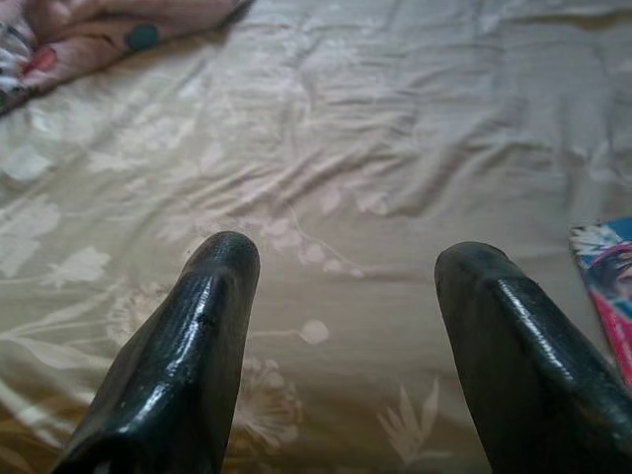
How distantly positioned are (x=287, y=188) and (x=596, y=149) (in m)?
0.342

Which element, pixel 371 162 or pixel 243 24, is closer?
pixel 371 162

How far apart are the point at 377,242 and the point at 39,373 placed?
0.301 metres

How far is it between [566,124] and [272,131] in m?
0.349

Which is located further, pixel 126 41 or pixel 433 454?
pixel 126 41

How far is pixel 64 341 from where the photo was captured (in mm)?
325

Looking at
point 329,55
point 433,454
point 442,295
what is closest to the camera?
point 442,295

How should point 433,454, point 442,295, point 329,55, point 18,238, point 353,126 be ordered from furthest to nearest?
1. point 329,55
2. point 353,126
3. point 18,238
4. point 433,454
5. point 442,295

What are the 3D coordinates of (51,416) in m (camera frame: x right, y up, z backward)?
(-0.205, -0.140, -0.308)

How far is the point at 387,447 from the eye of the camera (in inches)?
11.72

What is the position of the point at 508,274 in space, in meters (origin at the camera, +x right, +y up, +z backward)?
(0.037, -0.007, -0.076)

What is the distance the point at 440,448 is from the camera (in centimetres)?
29.4

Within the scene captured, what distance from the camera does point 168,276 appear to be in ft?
1.177

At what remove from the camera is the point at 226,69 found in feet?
1.890

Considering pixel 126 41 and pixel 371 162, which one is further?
pixel 126 41

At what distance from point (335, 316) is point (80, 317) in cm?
21.6

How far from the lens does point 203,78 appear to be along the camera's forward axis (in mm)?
563

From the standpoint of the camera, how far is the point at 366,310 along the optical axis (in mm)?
331

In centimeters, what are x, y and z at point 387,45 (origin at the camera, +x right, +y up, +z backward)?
(10.9, 28.9, -59.9)

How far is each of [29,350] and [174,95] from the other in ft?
1.179

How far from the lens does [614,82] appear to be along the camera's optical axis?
0.514 meters

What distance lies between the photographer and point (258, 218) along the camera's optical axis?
0.397 meters

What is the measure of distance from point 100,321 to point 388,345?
0.789ft
